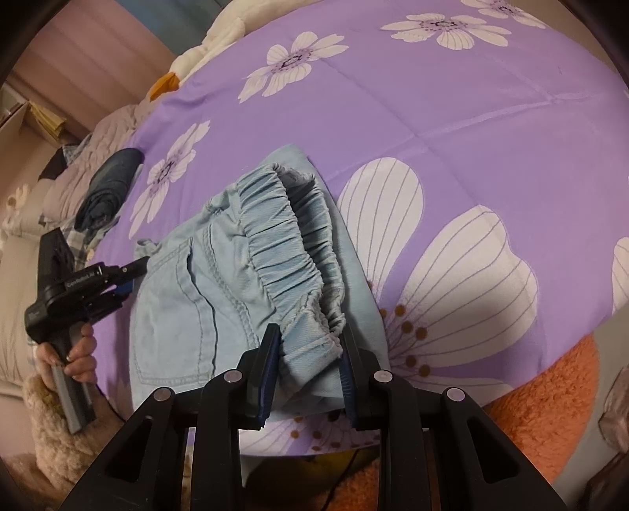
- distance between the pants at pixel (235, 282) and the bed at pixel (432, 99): 22cm.
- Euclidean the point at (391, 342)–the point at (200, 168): 32cm.
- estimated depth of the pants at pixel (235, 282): 15cm.
